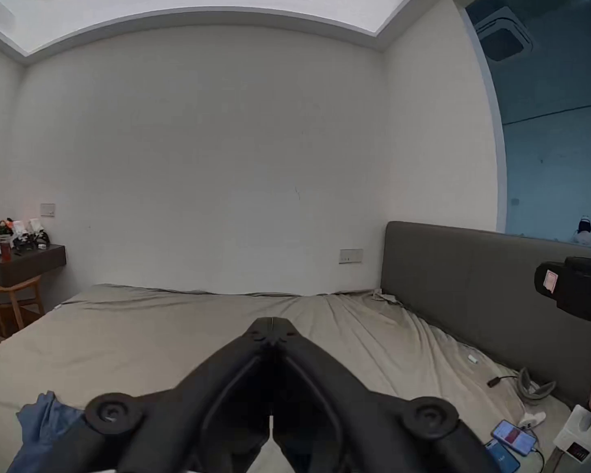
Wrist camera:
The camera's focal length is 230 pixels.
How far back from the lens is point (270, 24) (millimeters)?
1152 millimeters
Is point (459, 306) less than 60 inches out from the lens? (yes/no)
yes
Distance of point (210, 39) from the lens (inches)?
43.8 inches
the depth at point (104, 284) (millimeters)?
1163 millimeters
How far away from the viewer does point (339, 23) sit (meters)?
1.163 meters
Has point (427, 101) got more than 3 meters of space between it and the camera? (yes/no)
no
